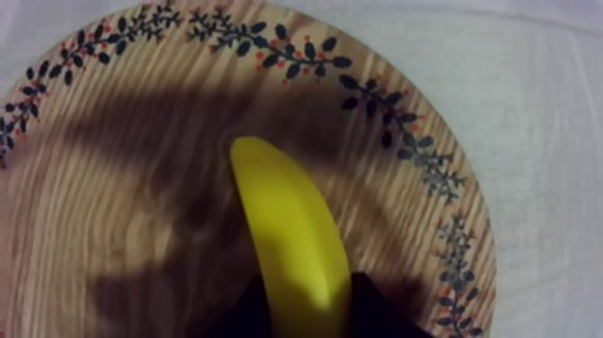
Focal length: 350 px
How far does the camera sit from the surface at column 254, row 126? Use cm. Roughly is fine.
Roughly 18 centimetres from the viewpoint.

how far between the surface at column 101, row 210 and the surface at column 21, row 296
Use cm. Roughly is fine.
Looks like 10 centimetres.

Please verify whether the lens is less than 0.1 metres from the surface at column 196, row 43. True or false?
False

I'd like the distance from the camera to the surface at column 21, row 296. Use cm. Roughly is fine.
Its depth is about 17 centimetres.

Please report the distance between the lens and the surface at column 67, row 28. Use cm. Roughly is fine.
Estimated at 18 centimetres.

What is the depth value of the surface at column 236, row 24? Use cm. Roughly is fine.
Somewhere near 18 centimetres.

